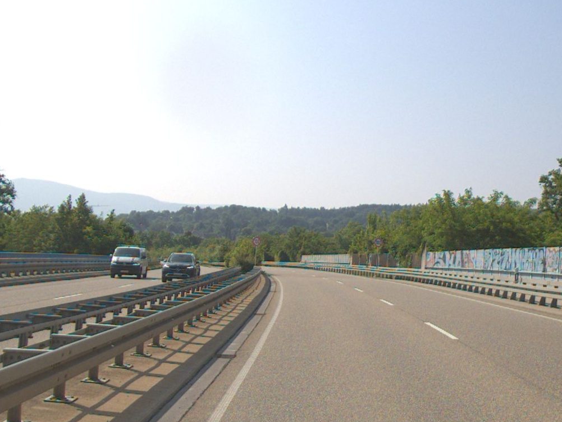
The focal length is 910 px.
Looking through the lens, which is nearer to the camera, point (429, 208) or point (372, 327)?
point (372, 327)

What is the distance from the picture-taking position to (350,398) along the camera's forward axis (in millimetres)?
9892

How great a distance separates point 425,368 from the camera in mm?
12525

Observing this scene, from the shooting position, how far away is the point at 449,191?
221 feet

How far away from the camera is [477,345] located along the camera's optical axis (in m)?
15.8

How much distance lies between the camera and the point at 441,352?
48.2 feet

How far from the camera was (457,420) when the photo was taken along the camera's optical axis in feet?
27.9

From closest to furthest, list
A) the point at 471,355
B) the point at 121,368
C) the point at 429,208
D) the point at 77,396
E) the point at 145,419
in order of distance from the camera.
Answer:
the point at 145,419
the point at 77,396
the point at 121,368
the point at 471,355
the point at 429,208

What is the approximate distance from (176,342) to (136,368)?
347 cm

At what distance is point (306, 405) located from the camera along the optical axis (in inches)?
373

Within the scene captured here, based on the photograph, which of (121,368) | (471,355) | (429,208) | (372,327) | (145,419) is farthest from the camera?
(429,208)

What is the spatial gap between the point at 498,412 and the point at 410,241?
68.5 meters

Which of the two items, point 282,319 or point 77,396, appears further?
point 282,319

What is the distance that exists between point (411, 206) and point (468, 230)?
1567 centimetres

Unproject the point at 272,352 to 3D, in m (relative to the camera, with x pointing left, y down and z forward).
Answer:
(0.15, 2.16, 14.46)

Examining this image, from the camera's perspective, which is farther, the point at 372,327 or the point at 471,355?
the point at 372,327

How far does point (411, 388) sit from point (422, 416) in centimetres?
187

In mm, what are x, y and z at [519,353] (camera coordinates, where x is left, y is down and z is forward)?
(-3934, 2231, 14669)

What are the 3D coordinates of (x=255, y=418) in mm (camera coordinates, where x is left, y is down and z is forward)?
(247, 1876, 8572)

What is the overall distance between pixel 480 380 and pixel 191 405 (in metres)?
3.90

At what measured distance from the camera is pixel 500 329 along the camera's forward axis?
19380 mm

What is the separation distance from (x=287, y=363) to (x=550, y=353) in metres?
4.60

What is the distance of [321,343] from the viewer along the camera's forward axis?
16.2 m
